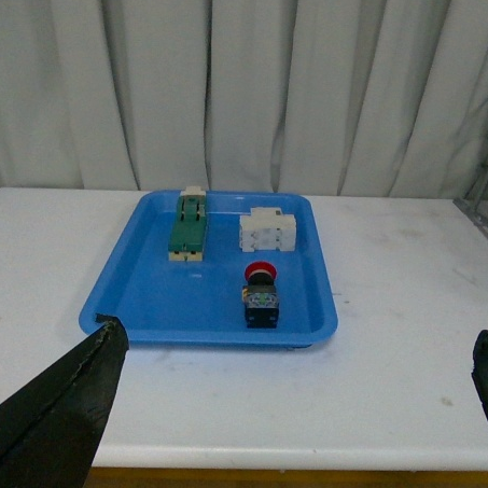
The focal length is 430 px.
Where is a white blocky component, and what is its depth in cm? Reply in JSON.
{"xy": [267, 228], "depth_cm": 56.7}
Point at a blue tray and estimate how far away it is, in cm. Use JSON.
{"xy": [164, 300], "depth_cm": 49.5}
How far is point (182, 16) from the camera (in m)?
0.59
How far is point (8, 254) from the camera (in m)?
0.57
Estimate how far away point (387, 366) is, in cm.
42.7
